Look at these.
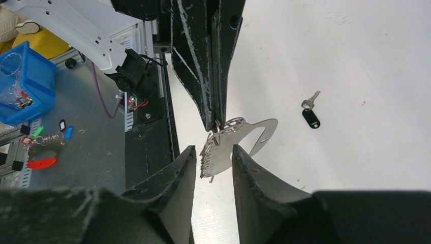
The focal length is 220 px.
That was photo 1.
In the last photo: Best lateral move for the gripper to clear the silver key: left.
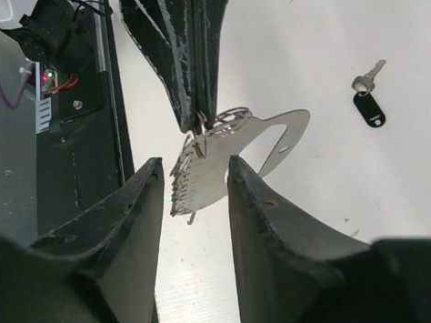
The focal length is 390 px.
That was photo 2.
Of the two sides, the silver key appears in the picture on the right.
